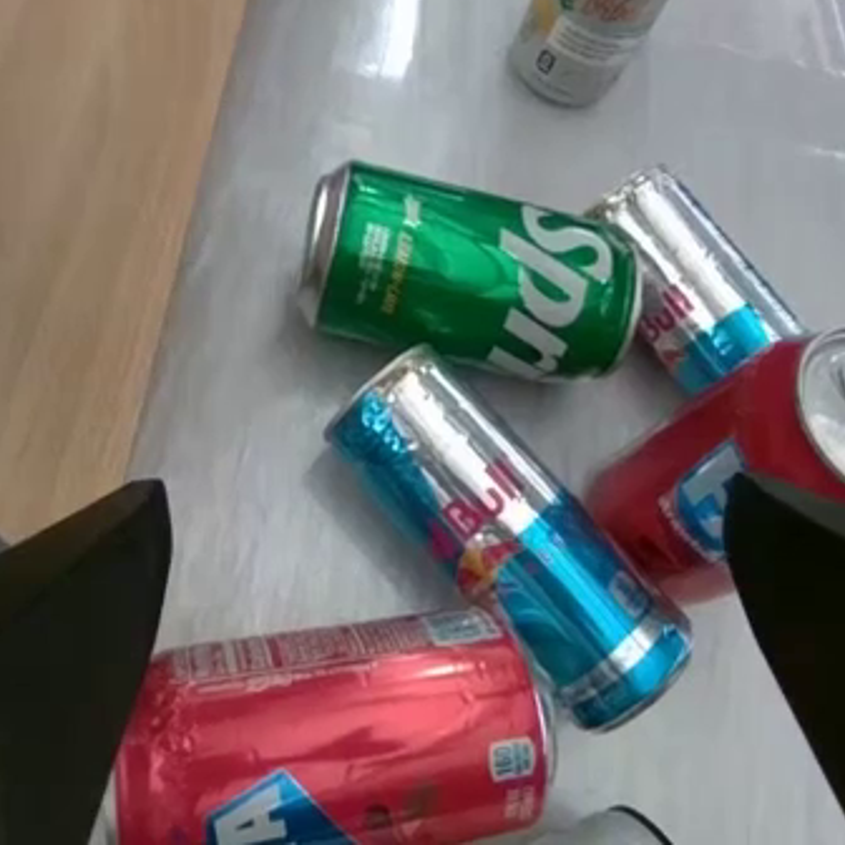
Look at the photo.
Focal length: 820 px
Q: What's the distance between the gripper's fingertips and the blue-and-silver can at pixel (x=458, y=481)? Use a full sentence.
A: Measured at the fingertips, my distance to the blue-and-silver can at pixel (x=458, y=481) is 158 millimeters.
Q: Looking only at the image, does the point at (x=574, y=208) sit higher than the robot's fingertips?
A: Yes.
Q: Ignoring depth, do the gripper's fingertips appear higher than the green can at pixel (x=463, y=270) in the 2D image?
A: No.
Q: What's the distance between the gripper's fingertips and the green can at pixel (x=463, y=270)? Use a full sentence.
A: Measured at the fingertips, my distance to the green can at pixel (x=463, y=270) is 186 millimeters.
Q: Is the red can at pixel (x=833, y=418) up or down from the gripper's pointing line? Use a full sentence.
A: In gripper coordinates, the vertical direction toward the red can at pixel (x=833, y=418) is down.
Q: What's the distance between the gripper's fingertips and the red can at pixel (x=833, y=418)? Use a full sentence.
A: Measured at the fingertips, my distance to the red can at pixel (x=833, y=418) is 162 millimeters.
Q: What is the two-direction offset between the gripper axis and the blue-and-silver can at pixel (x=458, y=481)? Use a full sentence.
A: The sideways and vertical offset from the gripper's axis to the blue-and-silver can at pixel (x=458, y=481) is 19 millimeters right and 65 millimeters down.
